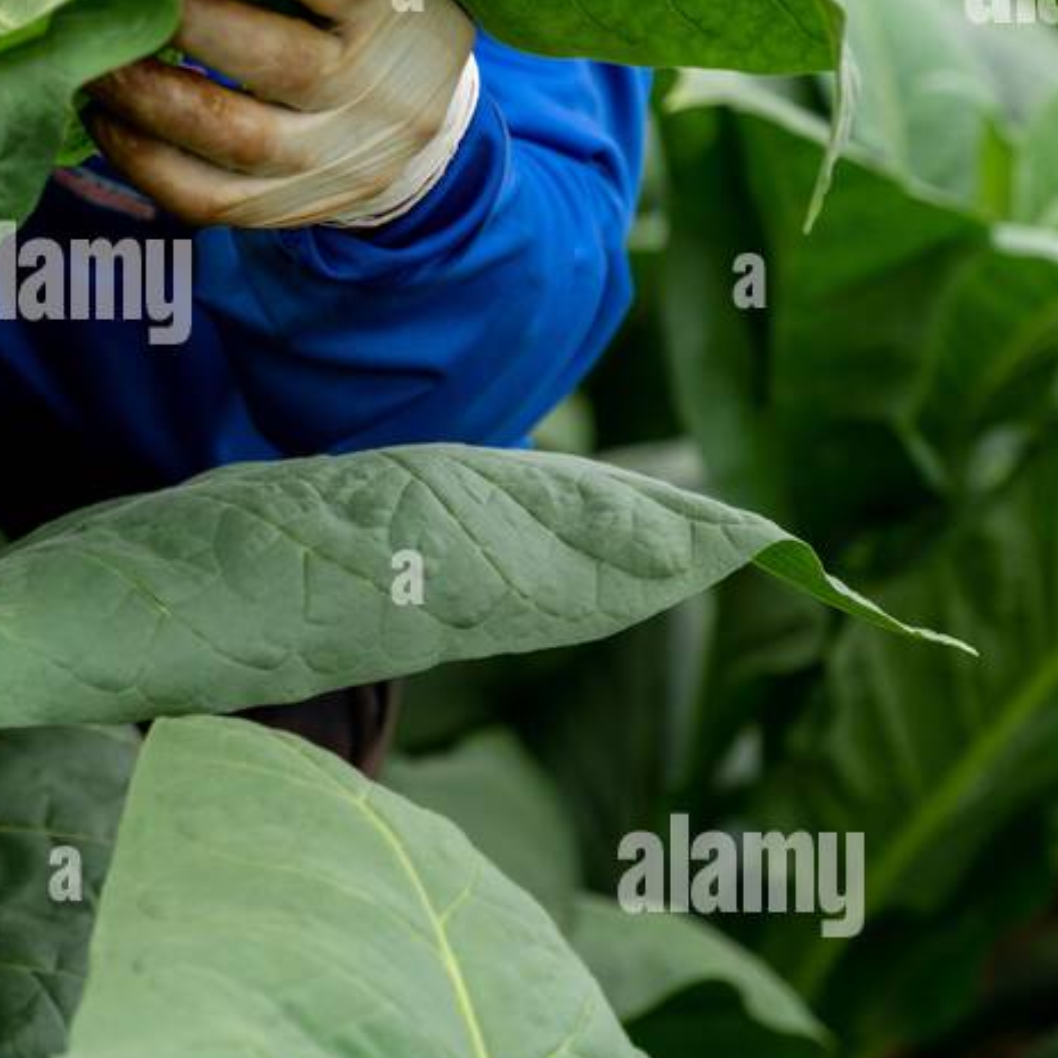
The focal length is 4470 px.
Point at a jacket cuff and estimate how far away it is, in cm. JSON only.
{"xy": [413, 224], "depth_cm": 138.3}
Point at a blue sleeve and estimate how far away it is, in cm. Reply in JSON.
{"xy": [534, 121], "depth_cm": 147.8}
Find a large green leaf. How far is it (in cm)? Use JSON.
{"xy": [144, 650], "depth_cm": 124.0}
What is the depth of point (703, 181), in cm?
197.1
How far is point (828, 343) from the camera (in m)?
1.943
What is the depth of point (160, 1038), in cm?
118.4
